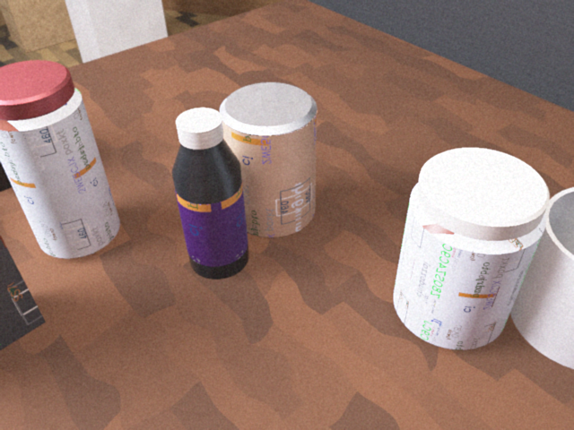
### What's the depth to the surface at column 5, row 279?
34.9 cm

### Identify whichever of the jar near column 468, row 245 and the bottle near column 210, row 196 lies farther from the camera.
the bottle

### At what distance from the camera does the surface at column 0, row 187 appear?
50.4 cm

